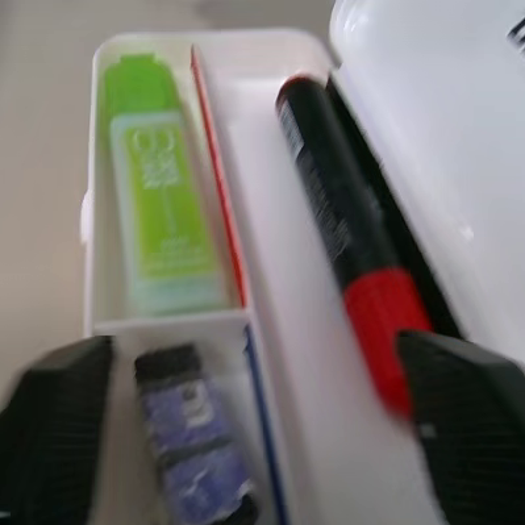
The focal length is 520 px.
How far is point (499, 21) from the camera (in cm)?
14.3
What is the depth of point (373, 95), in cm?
18.1
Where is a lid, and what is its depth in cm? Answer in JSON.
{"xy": [498, 111], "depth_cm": 13.8}
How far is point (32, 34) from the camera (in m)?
0.254
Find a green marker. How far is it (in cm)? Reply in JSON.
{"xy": [175, 275], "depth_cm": 14.0}
